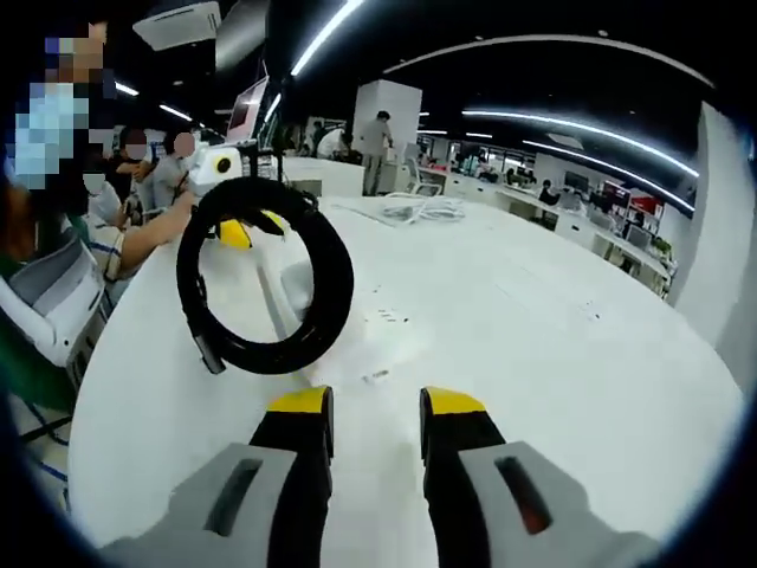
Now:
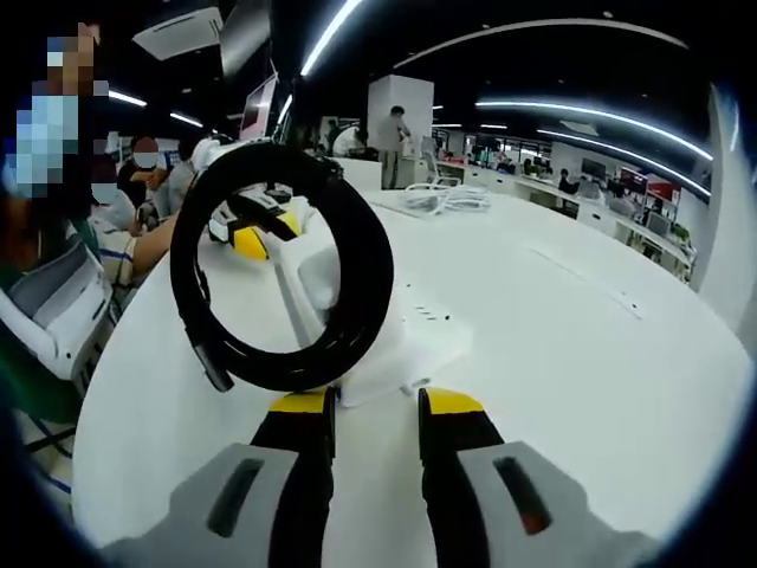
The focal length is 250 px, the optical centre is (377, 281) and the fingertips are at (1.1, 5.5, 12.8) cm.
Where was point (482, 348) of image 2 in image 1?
[437, 347]
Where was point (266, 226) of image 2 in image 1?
[251, 221]
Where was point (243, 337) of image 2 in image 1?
[235, 331]
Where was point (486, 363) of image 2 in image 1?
[440, 360]
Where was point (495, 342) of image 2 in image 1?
[449, 343]
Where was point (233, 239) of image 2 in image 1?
[219, 230]
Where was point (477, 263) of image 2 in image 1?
[442, 272]
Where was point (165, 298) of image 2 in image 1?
[159, 293]
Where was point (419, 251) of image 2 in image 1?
[389, 257]
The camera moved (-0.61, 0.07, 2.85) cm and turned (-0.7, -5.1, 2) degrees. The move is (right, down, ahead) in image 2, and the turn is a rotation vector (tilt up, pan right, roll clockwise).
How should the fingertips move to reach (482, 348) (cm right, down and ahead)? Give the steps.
In image 1: (437, 347)
Lens distortion: too large to triangulate
Estimated depth ≈ 16.7 cm
Right of the camera ≈ 7.7 cm
Down from the camera ≈ 4.8 cm
Offset = (right, down, depth) − fingertips = (7.7, 4.8, 16.7) − (1.1, 5.5, 12.8) = (6.6, -0.7, 3.9) cm
Between the fingers? no
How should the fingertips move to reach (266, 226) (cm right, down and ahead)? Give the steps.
In image 1: (251, 221)
Lens distortion: too large to triangulate
Estimated depth ≈ 28.7 cm
Right of the camera ≈ -13.9 cm
Down from the camera ≈ -7.0 cm
Offset = (right, down, depth) − fingertips = (-13.9, -7.0, 28.7) − (1.1, 5.5, 12.8) = (-15.0, -12.5, 15.9) cm
Between the fingers? no
